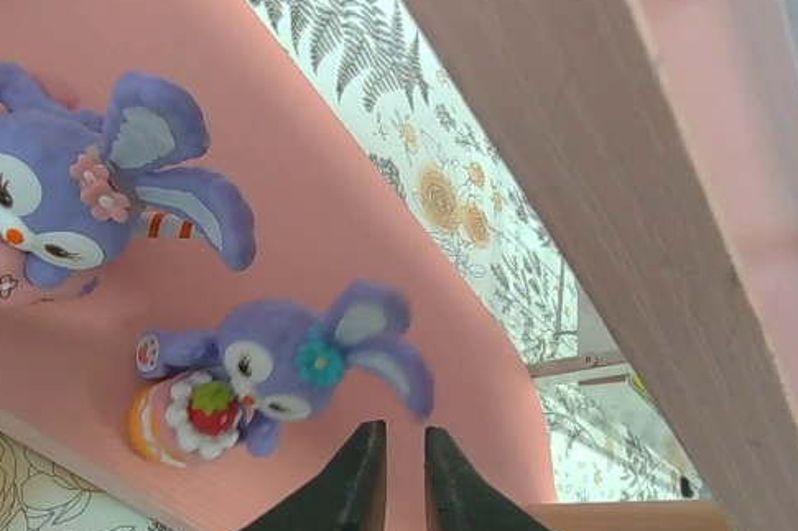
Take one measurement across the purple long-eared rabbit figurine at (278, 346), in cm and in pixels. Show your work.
Actual size ≈ 3.2 cm
Endpoints: (267, 299), (296, 419)
Size in pixels = √((296 - 267)² + (419 - 299)²) = 123 px
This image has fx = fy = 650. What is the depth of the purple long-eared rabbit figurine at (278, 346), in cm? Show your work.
Depth = focal length · actual size / size in pixels = 650 · 3.2 / 123 = 16.9 cm
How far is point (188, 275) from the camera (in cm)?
20.7
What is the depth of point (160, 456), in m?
0.182
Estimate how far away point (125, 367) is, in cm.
18.6
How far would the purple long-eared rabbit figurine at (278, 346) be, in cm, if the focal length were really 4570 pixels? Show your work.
Depth = focal length · actual size / size in pixels = 4570 · 3.2 / 123 = 118.9 cm
